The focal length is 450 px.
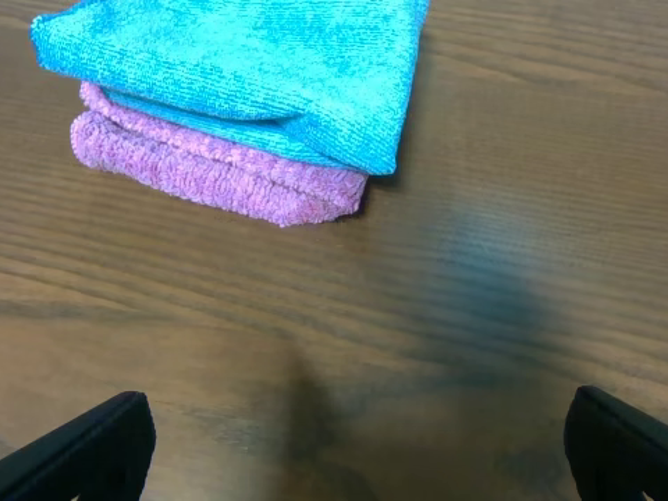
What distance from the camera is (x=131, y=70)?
0.18 meters

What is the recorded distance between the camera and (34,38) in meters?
0.18

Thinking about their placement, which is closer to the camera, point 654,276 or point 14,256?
point 654,276

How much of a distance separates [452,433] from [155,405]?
11.7 cm

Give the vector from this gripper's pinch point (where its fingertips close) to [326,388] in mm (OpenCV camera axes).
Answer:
(-6, 22, 86)

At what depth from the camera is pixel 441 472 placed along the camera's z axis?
0.16m

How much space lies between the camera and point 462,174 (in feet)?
0.76

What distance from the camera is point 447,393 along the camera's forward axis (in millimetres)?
178

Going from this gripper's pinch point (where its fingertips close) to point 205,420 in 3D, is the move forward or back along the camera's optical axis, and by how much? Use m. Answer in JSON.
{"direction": "forward", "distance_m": 0.083}

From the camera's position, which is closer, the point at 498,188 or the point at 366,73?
the point at 366,73

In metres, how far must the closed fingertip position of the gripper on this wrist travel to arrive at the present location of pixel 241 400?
0.10

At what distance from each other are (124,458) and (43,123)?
0.24 m

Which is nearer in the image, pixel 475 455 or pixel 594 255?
pixel 475 455

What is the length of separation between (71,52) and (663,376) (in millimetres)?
267

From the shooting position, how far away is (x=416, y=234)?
21.6 centimetres

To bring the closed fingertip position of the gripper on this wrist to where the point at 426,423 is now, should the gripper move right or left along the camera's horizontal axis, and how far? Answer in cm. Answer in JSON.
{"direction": "right", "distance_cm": 3.3}

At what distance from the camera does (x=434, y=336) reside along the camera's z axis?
19.0cm

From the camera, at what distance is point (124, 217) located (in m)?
0.23

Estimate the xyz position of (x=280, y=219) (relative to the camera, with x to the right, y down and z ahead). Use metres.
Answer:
(-0.025, -0.015, 0.215)

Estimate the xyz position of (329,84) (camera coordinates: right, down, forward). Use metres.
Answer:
(-0.002, -0.069, 0.188)

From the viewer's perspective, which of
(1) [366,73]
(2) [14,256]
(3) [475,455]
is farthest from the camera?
(2) [14,256]

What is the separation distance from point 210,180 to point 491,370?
0.15 metres

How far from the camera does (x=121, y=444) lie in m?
0.09

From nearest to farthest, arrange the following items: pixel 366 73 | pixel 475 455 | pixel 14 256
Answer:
pixel 475 455
pixel 366 73
pixel 14 256

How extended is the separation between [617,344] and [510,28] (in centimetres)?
21.6

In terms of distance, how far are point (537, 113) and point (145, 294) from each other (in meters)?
0.23

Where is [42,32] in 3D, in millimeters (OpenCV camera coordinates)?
(-113, -84, 178)
